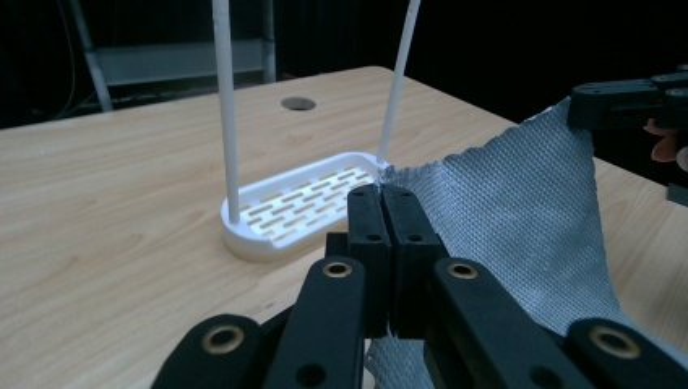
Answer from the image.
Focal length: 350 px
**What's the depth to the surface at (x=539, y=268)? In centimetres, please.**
Estimated at 22.3 centimetres.

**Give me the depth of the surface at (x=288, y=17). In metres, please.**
I'd estimate 2.085 metres.

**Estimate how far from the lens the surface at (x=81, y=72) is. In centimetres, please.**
Roughly 156.3 centimetres.

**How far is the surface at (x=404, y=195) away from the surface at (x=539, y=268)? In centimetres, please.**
Estimated: 16.3 centimetres.

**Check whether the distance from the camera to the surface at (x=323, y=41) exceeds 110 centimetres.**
yes

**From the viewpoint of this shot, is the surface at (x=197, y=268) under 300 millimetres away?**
yes

